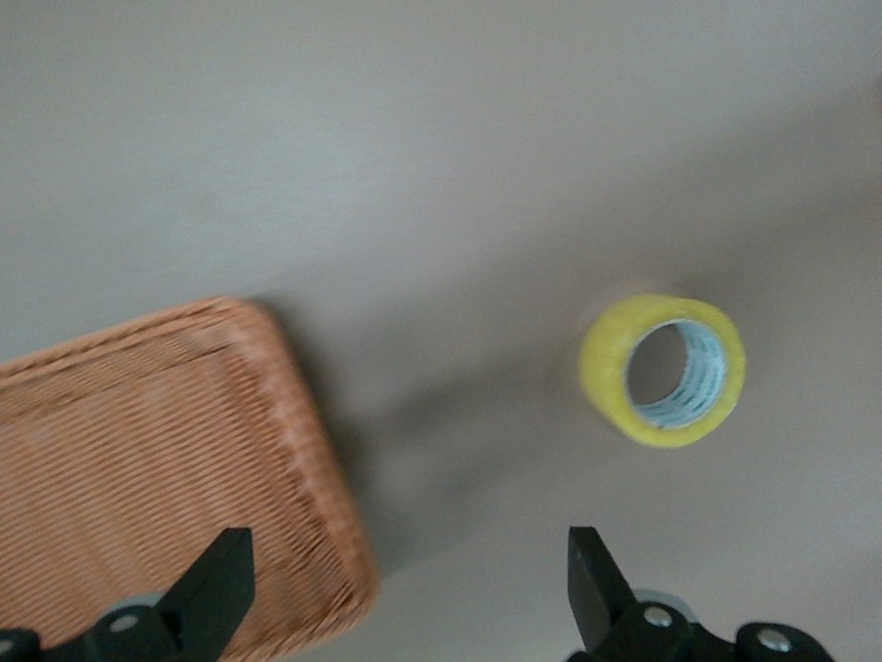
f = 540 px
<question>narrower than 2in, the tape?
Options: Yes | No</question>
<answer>No</answer>
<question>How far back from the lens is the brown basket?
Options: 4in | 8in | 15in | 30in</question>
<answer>15in</answer>
